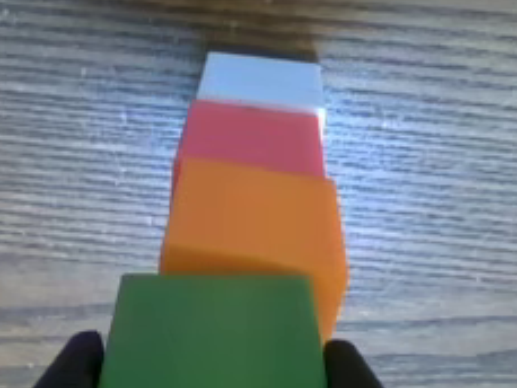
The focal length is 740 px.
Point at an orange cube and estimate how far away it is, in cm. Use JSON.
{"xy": [251, 215], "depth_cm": 11.1}
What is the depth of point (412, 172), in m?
0.179
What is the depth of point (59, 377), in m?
0.082
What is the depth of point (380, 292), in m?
0.194
